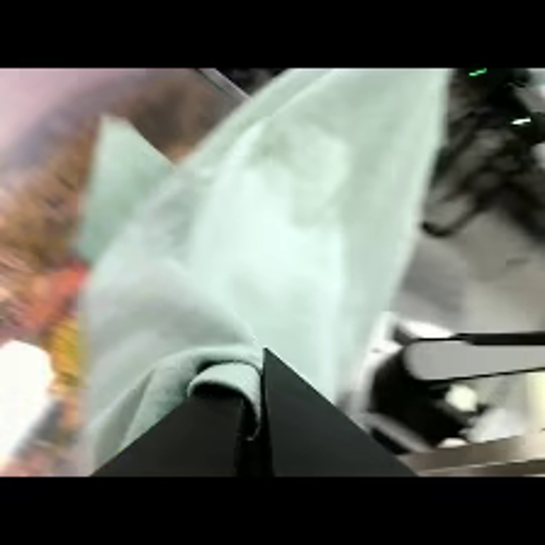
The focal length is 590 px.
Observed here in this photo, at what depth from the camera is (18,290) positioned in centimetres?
67.2

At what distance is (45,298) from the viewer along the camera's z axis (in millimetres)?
684

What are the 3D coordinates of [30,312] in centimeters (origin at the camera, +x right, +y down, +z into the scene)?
(-25.4, 3.6, 66.4)

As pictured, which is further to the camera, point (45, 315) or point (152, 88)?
point (152, 88)

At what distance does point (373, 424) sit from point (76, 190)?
516 millimetres

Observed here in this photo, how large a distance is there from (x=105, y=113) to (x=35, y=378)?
47.0cm

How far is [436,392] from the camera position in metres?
0.78

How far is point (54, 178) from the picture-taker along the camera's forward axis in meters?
0.79

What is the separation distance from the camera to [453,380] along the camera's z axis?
2.512ft

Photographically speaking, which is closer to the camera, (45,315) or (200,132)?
(45,315)

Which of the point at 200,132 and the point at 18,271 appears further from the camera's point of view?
the point at 200,132

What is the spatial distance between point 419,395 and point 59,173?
22.54 inches

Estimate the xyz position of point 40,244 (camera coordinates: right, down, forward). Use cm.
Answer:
(-26.4, -4.5, 72.0)

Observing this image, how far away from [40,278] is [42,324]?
6.3 centimetres

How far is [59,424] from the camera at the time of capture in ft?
2.03

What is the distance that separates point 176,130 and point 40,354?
19.48 inches

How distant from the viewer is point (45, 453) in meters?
0.60

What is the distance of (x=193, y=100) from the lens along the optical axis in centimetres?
106.5

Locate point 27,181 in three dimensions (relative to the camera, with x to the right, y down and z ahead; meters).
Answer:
(-0.294, -0.130, 0.759)

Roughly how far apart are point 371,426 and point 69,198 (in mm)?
511

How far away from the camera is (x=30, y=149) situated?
2.603ft
